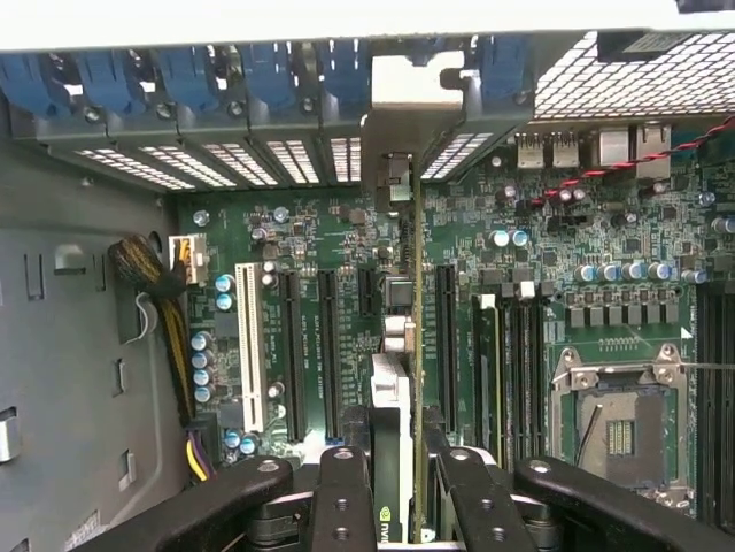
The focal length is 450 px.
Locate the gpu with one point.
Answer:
(392, 398)

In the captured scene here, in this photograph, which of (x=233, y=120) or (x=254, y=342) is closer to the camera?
(x=233, y=120)

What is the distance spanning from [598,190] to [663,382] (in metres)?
0.110

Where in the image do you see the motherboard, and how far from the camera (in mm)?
(551,231), 241 mm

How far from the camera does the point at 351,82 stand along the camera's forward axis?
4.65 inches

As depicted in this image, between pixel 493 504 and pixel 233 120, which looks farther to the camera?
pixel 233 120

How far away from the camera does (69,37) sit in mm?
86

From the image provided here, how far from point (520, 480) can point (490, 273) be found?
153 millimetres

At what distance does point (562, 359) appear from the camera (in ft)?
0.802

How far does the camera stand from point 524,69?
0.120 metres

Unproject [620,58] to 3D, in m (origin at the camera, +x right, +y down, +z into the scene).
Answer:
(0.064, -0.056, 0.113)

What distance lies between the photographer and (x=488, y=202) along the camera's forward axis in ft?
0.789

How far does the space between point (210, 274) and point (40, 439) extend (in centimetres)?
11.6

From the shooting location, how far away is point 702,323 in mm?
245

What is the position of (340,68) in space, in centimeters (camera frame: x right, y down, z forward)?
(-0.7, -5.5, 11.5)

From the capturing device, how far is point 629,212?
24.1 cm

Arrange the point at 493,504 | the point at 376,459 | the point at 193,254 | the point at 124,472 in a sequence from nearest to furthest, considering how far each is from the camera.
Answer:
the point at 493,504
the point at 376,459
the point at 124,472
the point at 193,254

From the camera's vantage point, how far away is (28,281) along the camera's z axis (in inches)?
5.24

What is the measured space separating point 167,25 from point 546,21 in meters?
0.074
